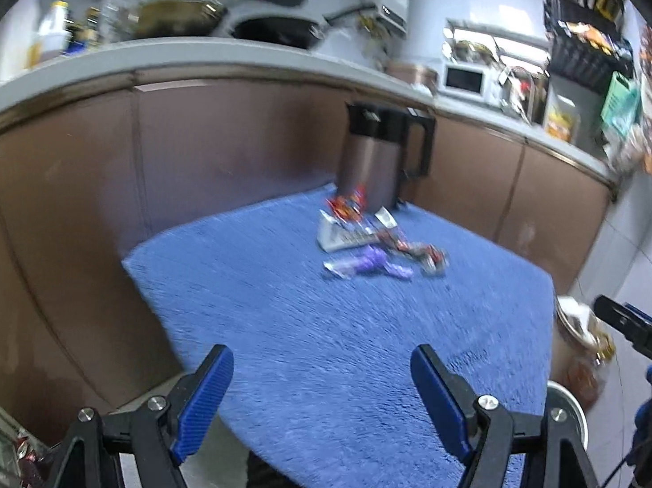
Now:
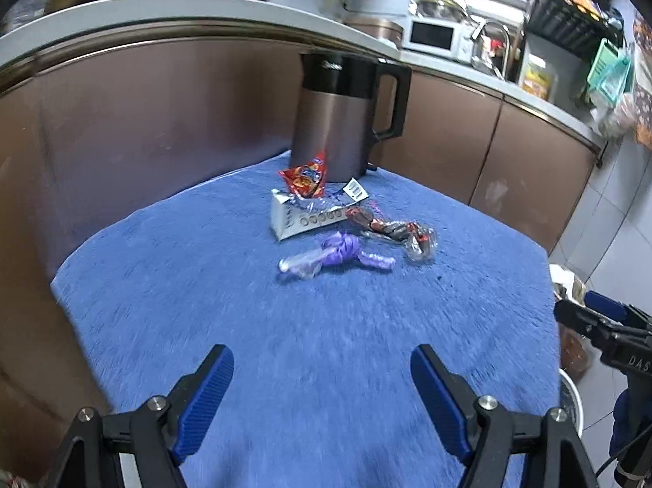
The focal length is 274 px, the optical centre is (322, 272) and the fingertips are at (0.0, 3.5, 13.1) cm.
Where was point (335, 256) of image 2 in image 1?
[367, 264]
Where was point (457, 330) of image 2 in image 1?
[457, 324]
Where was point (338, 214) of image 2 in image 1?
[372, 236]
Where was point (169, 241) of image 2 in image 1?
[234, 242]
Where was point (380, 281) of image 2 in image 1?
[400, 285]
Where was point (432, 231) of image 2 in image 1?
[446, 253]
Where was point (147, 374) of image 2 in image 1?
[215, 330]
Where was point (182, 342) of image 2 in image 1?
[247, 310]
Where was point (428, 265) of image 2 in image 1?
[440, 278]
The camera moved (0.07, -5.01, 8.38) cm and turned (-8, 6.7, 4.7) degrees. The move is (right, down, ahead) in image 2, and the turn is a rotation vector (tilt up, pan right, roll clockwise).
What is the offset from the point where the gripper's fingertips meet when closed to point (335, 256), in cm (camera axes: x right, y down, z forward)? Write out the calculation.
In image 1: (367, 264)
Lens distortion: small
Without the rotation = (367, 264) rotated by (8, -6.7, -4.7) degrees = (333, 223)
Parallax in y = 223 − 256 = -33 px
Pixels from centre = 223 − 272 = -49 px
Depth = (focal length × move down − pixels from centre × move ahead) / parallax = (274 × (-5.01) − (-49) × 8.38) / (-33) = (-1372.74 − (-410.62)) / (-33) = -962.12 / (-33) = 29.2 cm
Right of the camera = (x − centre x) × depth / focal length = (335 − 322) × 29.2 / 274 = 1.4 cm
Down from the camera = (y − centre y) × depth / focal length = (256 − 272) × 29.2 / 274 = -1.7 cm
From the fingertips = (right, down, depth) − fingertips = (1.4, -1.7, 29.2) − (0.0, 3.5, 13.1) = (1.4, -5.2, 16.1) cm
Between the fingers? no
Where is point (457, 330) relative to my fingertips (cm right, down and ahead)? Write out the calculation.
In image 1: (457, 324)
Lens distortion: noticeable, but triangulation still works here
Without the rotation = (457, 324) rotated by (8, -6.7, -4.7) degrees = (420, 274)
Parallax in y = 274 − 330 = -56 px
Pixels from centre = 274 − 272 = 2 px
Depth = (focal length × move down − pixels from centre × move ahead) / parallax = (274 × (-5.01) − 2 × 8.38) / (-56) = (-1372.74 − 16.76) / (-56) = -1389.5 / (-56) = 24.8 cm
Right of the camera ≈ 13.6 cm
Down from the camera ≈ 5.8 cm
From the fingertips = (right, down, depth) − fingertips = (13.6, 5.8, 24.8) − (0.0, 3.5, 13.1) = (13.6, 2.3, 11.7) cm
Between the fingers? no
